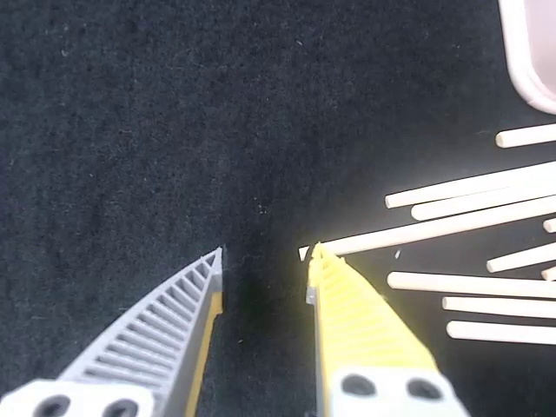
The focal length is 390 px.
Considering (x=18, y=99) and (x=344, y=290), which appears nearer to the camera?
(x=344, y=290)

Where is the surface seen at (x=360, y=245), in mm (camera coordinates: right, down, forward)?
(32, 15, 138)

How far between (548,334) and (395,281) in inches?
2.17

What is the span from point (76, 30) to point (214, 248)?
0.293 feet

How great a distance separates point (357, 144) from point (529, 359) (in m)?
0.095

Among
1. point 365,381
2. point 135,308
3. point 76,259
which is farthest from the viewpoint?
point 76,259

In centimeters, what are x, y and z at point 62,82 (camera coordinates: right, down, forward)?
(-7.1, -4.1, 13.7)

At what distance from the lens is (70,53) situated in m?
0.137

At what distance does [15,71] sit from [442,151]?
151mm

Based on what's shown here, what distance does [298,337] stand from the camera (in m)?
0.135

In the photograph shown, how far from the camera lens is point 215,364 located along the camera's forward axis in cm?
13.4

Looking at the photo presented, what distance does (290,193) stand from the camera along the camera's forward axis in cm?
13.8

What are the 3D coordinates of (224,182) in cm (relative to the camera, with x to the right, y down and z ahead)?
(-1.5, -0.7, 13.8)

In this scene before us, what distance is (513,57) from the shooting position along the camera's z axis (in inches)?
5.56

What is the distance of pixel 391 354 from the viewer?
0.083 metres

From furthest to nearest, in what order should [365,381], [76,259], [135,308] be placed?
[76,259] > [135,308] > [365,381]

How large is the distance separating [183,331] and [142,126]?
7.6 centimetres

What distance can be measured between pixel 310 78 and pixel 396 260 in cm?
7.1

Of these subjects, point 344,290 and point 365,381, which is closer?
point 365,381

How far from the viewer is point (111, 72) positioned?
13.8 cm

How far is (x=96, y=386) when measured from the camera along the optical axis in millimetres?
72

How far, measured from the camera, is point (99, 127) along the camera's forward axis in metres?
0.137

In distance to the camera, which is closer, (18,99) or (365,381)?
(365,381)
